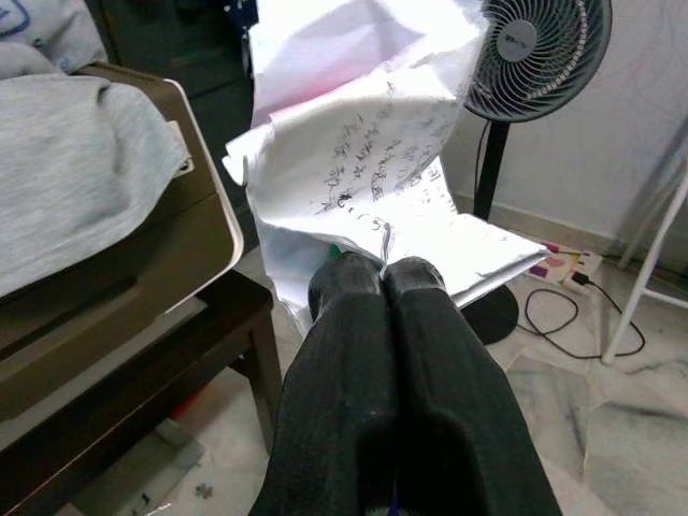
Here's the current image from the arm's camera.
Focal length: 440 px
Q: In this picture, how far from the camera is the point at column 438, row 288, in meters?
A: 0.082 m
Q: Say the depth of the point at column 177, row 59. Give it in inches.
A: 35.4 in
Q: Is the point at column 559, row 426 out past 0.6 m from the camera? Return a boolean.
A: true
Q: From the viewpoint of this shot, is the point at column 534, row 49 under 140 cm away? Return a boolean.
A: true
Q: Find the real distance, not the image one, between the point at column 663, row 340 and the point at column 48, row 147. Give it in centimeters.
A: 125.2 cm
